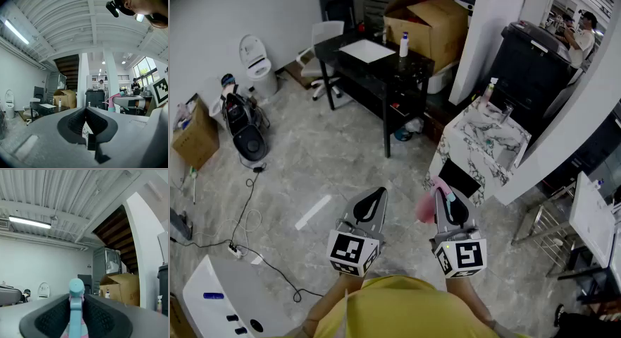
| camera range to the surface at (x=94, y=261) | 226 centimeters |
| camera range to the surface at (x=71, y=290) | 9 centimeters |
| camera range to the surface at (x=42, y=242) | 300 centimeters |
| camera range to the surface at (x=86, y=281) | 340 centimeters |
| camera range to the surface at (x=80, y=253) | 384 centimeters |
